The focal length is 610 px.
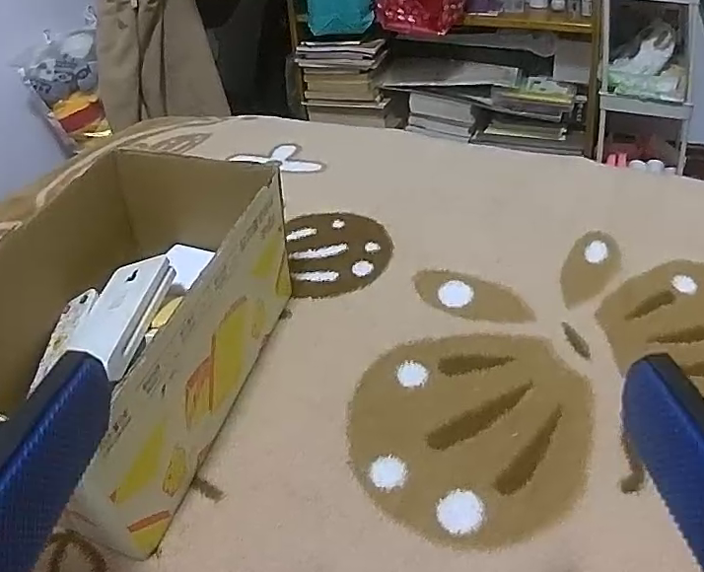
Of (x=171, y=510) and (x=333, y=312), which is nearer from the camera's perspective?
(x=171, y=510)

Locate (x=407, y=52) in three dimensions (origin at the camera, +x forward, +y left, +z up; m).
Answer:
(1.285, -0.125, 0.518)

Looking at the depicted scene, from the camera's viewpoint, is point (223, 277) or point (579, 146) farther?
point (579, 146)

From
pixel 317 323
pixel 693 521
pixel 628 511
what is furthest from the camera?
pixel 317 323

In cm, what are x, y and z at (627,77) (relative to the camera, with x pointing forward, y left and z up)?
(105.6, -54.5, 39.4)

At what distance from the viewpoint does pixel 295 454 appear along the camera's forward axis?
1.130 feet

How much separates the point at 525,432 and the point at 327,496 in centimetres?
11.9

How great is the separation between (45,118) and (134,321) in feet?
4.175

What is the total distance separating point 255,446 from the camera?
0.350 m

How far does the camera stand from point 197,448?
331mm

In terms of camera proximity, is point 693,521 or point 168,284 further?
point 168,284

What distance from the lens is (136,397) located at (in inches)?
10.21

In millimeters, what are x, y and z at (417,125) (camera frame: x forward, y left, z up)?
(1315, -146, 355)

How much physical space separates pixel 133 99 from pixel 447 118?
0.720 m

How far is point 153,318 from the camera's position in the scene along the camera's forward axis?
36.6 cm

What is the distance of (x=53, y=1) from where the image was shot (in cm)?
126.0

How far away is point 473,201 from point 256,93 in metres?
1.065

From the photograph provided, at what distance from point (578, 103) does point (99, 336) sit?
1.129m

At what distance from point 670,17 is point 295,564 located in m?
1.313

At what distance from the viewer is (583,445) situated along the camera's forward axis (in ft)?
1.071

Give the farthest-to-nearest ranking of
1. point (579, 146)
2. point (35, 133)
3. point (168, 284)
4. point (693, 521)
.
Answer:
point (35, 133) > point (579, 146) > point (168, 284) > point (693, 521)

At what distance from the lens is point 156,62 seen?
1277 millimetres

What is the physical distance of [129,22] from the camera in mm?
1198
